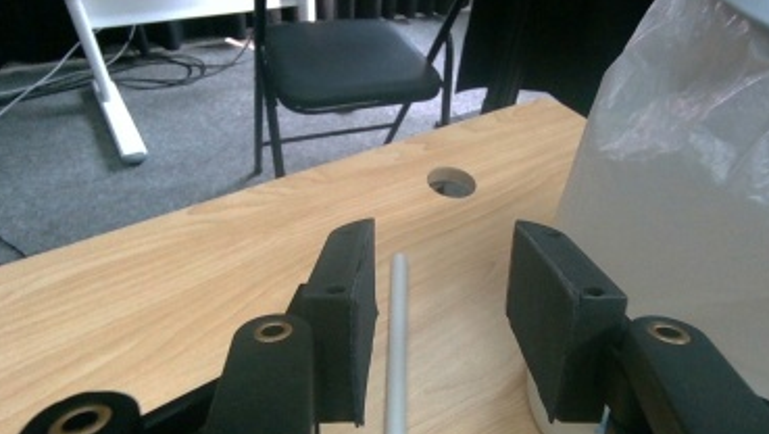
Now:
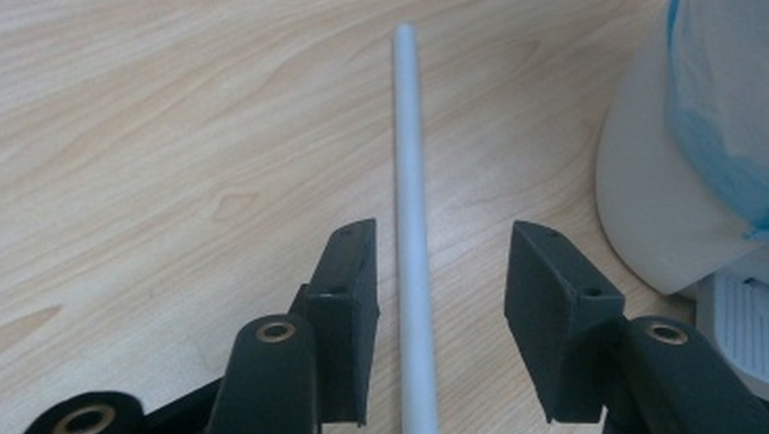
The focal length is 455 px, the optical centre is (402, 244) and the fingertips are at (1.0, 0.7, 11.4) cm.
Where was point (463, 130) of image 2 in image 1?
[437, 331]
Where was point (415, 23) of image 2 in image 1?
[407, 249]
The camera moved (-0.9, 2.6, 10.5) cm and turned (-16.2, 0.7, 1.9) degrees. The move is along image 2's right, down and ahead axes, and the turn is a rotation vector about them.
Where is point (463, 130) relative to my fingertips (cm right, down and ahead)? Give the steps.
In image 1: (437, 331)
Lens distortion: small
Corrected for the turn = (437, 331) rotated by (16.2, -0.7, -1.9) degrees = (432, 200)
Parallax in y = 200 − 130 = 70 px
Pixels from centre = 200 − 244 = -44 px
Depth = (focal length × move down − pixels from centre × move ahead) / parallax = (455 × 2.6 − (-44) × 10.5) / 70 = (1183 − (-462)) / 70 = 1645 / 70 = 23.5 cm
Right of the camera = (x − centre x) × depth / focal length = (463 − 402) × 23.5 / 455 = 3.2 cm
Down from the camera = (y − centre y) × depth / focal length = (130 − 244) × 23.5 / 455 = -5.9 cm
From the fingertips = (right, down, depth) − fingertips = (3.2, -5.9, 23.5) − (1.0, 0.7, 11.4) = (2.2, -6.6, 12.1) cm
Between the fingers? no
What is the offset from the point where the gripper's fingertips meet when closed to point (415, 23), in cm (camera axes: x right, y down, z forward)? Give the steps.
In image 1: (407, 249)
Lens distortion: small
Corrected for the turn = (407, 249) rotated by (16.2, -0.7, -1.9) degrees = (399, 117)
Parallax in y = 117 − 23 = 94 px
Pixels from centre = 117 − 244 = -127 px
Depth = (focal length × move down − pixels from centre × move ahead) / parallax = (455 × 2.6 − (-127) × 10.5) / 94 = (1183 − (-1333.5)) / 94 = 2516.5 / 94 = 26.8 cm
Right of the camera = (x − centre x) × depth / focal length = (415 − 402) × 26.8 / 455 = 0.8 cm
Down from the camera = (y − centre y) × depth / focal length = (23 − 244) × 26.8 / 455 = -13.0 cm
From the fingertips = (right, down, depth) − fingertips = (0.8, -13.0, 26.8) − (1.0, 0.7, 11.4) = (-0.2, -13.7, 15.4) cm
Between the fingers? no
